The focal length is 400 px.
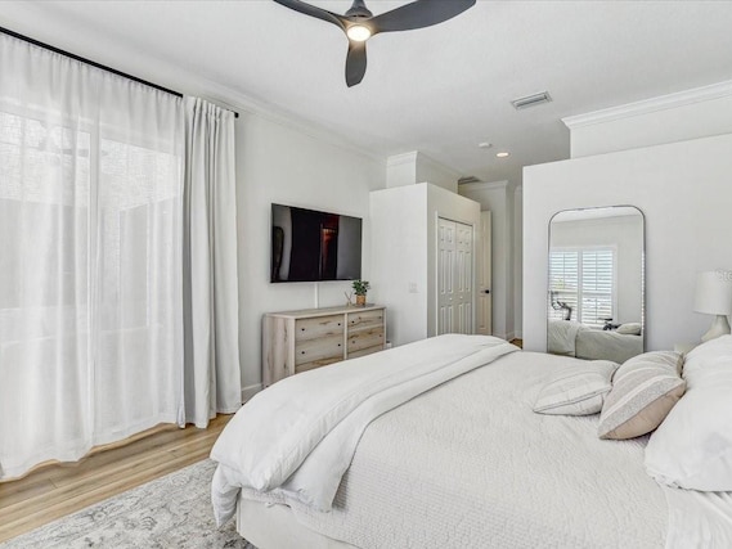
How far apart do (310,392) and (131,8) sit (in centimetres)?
248

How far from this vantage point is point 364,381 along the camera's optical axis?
5.62 feet

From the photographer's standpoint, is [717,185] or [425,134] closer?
[717,185]

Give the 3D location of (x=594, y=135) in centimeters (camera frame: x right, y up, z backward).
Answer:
(224, 136, -391)

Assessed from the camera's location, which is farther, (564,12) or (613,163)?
(613,163)

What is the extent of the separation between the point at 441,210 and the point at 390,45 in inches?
103

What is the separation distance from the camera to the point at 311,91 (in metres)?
3.46

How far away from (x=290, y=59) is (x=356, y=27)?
1008 mm

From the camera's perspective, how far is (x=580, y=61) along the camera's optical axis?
293 cm

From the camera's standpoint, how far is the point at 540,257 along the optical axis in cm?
400

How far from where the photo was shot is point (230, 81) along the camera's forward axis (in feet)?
10.7

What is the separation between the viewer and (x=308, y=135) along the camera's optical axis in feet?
14.2

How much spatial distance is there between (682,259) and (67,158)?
14.9ft

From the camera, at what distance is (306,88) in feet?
11.1

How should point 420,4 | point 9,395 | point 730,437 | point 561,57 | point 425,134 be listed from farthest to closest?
point 425,134, point 561,57, point 9,395, point 420,4, point 730,437

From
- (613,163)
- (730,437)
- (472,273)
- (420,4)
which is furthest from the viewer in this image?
(472,273)

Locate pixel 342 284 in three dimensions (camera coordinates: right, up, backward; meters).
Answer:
(-0.27, -0.12, -4.79)

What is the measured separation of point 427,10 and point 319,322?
106 inches

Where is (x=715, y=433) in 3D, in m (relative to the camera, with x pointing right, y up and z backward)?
(0.92, -0.42, -1.05)

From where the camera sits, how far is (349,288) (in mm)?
4877

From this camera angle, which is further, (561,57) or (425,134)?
(425,134)

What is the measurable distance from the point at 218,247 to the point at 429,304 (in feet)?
8.35

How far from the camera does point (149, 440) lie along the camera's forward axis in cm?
291
